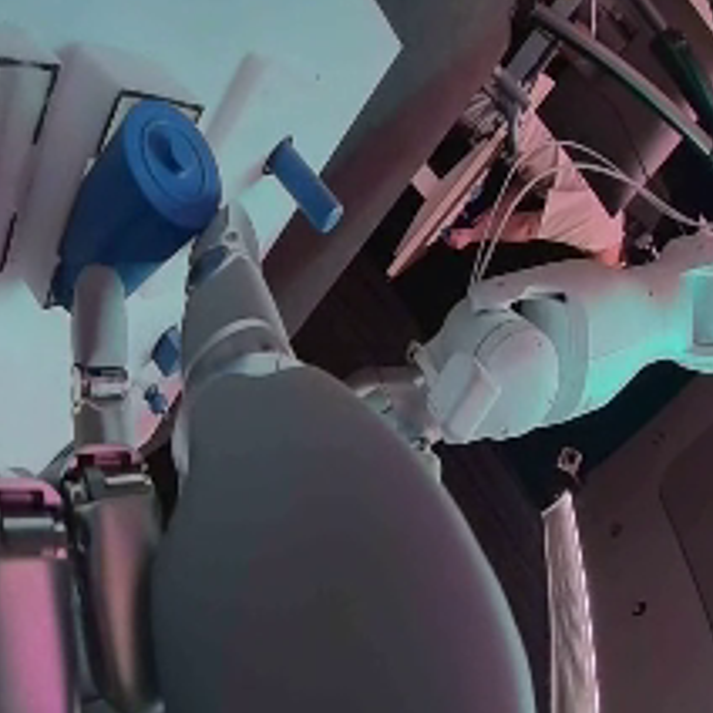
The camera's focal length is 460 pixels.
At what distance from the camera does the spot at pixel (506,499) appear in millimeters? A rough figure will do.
2647 mm
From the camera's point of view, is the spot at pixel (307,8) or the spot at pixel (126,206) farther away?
The spot at pixel (307,8)
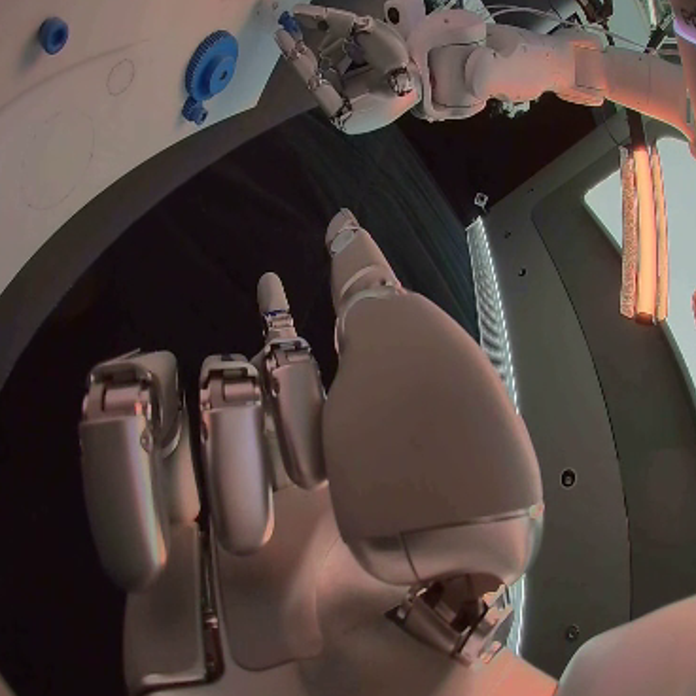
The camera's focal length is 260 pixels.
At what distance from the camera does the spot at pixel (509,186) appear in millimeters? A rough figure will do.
2440 mm
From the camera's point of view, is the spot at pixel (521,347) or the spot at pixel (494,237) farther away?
The spot at pixel (494,237)
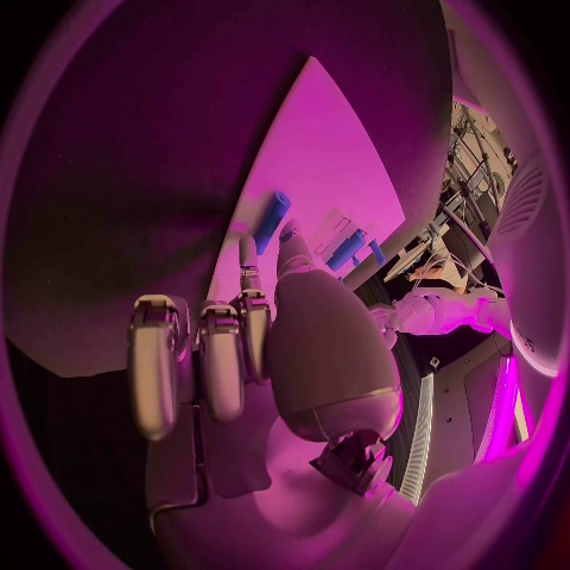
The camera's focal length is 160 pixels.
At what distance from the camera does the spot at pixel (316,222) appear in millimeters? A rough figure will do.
174 mm
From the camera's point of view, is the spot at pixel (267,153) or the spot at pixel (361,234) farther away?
The spot at pixel (361,234)
